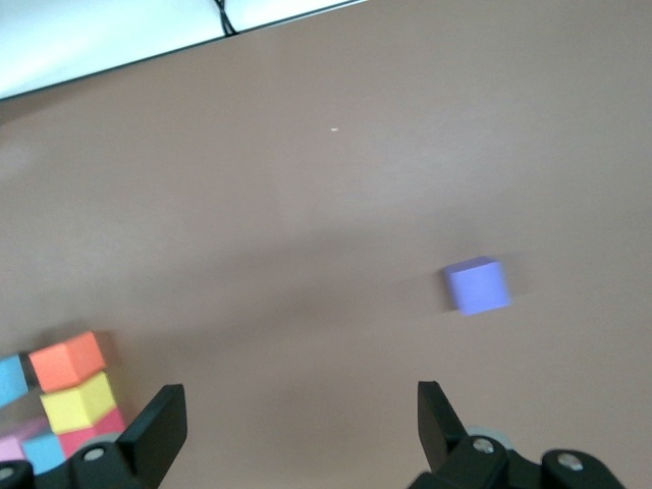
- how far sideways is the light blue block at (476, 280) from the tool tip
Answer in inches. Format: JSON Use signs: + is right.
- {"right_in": 8.2}
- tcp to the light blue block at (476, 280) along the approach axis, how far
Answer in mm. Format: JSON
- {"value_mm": 349}
